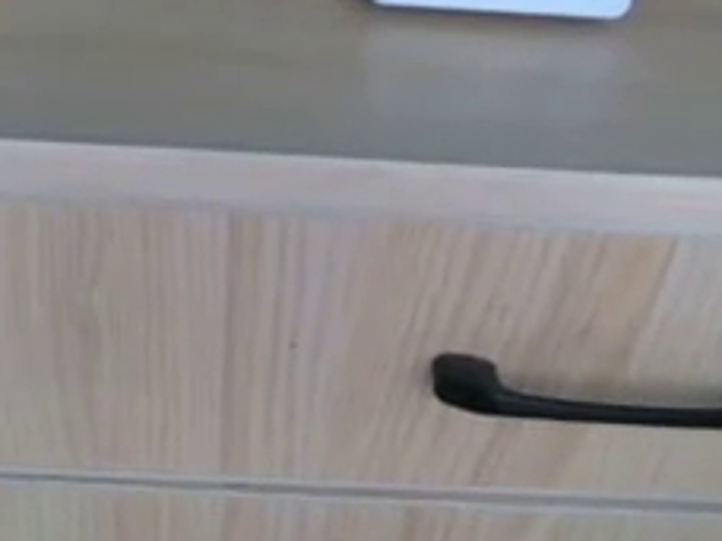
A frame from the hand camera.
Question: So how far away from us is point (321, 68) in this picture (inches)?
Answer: Around 13.6 in.

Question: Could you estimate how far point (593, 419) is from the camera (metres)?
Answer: Depth: 0.356 m.

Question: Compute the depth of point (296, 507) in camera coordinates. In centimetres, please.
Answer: Estimated at 41.0 cm.

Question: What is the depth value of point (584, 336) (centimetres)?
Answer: About 36.0 cm.

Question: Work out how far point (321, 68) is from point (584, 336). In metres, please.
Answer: Close to 0.127 m.

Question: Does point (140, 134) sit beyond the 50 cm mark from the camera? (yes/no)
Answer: No

